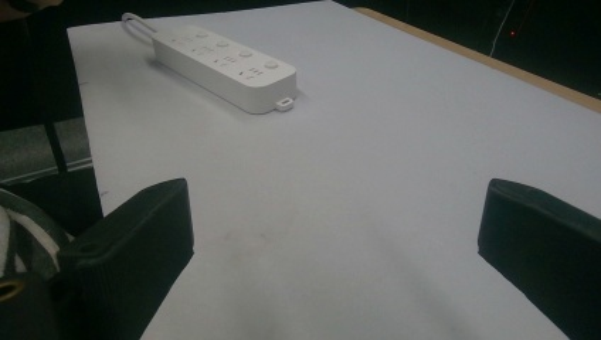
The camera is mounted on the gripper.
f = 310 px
From the lens, pixel column 131, row 207 is about seven centimetres away.
The direct distance between the strip at column 223, row 64 and pixel column 85, row 37 works out to twenty-six centimetres.
The depth at pixel column 414, row 272 is nineteen centimetres.
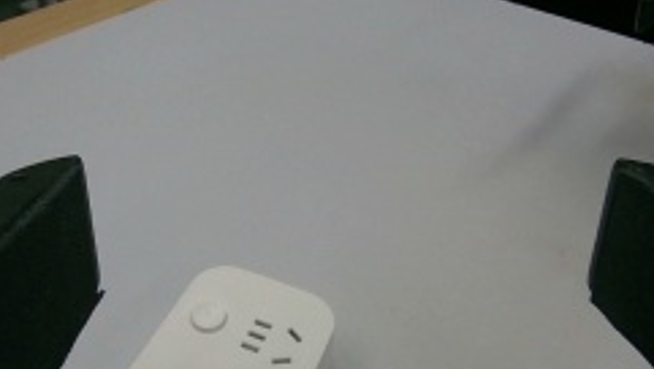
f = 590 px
From the lens, pixel column 411, row 324 is about twenty-nine centimetres away.
The direct distance between pixel column 180, row 221 and pixel column 351, row 275 works out to ten centimetres.
The depth at pixel column 351, row 275 is thirty-one centimetres.
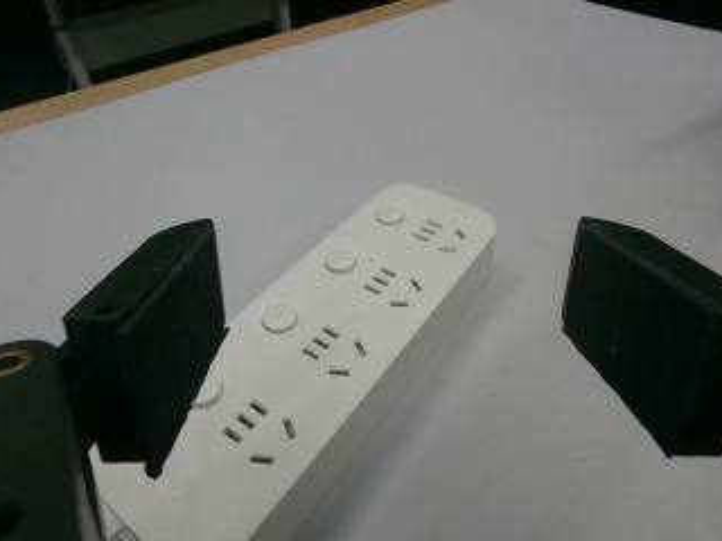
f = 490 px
From the lens, the strip at column 335, row 348 is about twenty centimetres away.
The direct distance between pixel column 608, row 129 and the strip at column 335, row 348 works out to thirty centimetres.
The depth at pixel column 219, row 440 is seventeen centimetres.
